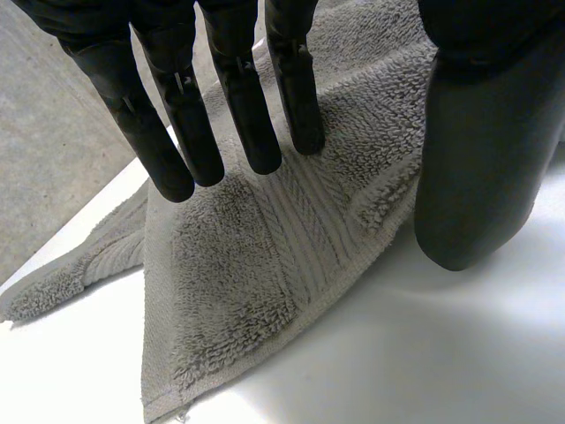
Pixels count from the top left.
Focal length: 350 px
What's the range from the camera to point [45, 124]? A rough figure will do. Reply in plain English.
Maybe 21 inches.
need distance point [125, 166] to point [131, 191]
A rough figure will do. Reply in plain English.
Straight line: 4 inches.
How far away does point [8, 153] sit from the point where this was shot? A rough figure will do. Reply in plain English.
20 inches or so.
